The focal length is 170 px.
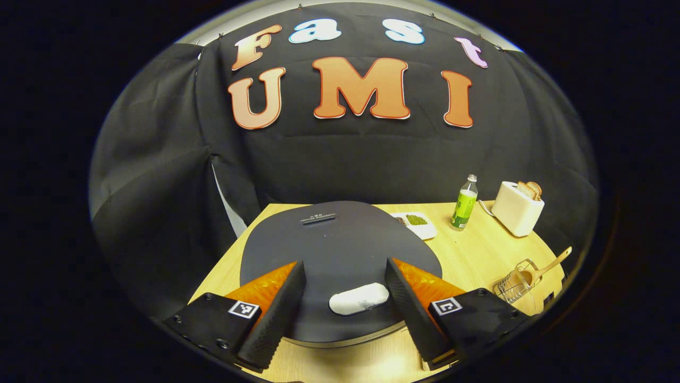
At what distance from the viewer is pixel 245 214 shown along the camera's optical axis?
3.131 ft

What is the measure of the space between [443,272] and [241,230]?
1133 millimetres

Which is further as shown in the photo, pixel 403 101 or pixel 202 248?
pixel 202 248

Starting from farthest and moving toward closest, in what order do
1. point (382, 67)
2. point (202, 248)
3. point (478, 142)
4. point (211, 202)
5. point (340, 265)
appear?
point (211, 202)
point (202, 248)
point (478, 142)
point (382, 67)
point (340, 265)

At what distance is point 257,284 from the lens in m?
0.100

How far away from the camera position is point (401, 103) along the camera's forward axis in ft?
1.768

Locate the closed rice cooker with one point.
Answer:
(340, 249)

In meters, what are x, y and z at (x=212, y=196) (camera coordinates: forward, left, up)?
(0.766, 0.741, -0.022)

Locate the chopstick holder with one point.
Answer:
[512, 286]

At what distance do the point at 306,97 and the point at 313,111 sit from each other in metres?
0.082

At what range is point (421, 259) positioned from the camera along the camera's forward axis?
0.159 meters

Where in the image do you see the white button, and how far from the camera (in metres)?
(358, 298), 0.119 metres

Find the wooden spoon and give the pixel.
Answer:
[550, 266]

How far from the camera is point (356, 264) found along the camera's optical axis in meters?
0.160

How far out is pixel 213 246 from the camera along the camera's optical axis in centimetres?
74.5

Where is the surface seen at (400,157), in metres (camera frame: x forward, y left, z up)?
(0.640, -0.236, 0.165)

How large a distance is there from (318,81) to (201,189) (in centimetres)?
82.5

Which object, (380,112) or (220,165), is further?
(220,165)

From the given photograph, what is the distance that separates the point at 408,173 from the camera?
0.667 meters

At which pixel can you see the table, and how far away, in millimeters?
(472, 255), 345 millimeters

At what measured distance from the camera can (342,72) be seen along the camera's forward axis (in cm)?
50.2

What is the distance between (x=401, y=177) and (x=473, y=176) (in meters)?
0.312
